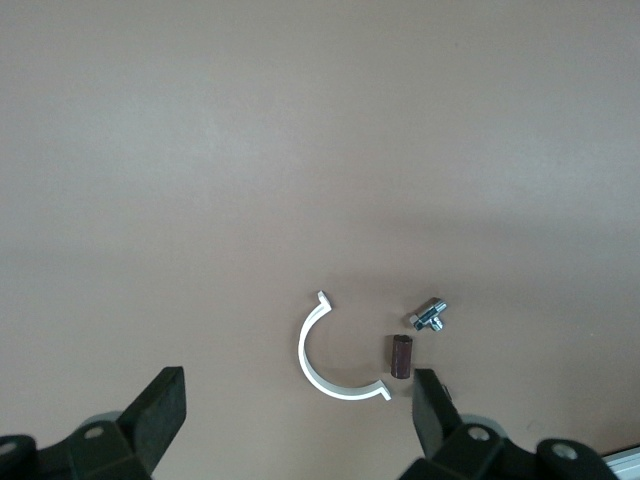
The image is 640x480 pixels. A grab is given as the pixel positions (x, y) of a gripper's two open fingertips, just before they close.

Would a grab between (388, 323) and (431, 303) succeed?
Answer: No

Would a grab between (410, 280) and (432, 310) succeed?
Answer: No

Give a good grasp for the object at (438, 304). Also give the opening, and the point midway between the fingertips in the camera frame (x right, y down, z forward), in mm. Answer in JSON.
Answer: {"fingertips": [[420, 302], [441, 332]], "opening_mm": 59, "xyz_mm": [166, 113, 595]}

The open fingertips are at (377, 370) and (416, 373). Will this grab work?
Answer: Yes

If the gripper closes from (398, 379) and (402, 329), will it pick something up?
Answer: Yes

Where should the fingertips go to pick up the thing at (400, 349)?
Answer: [[385, 353], [415, 355]]

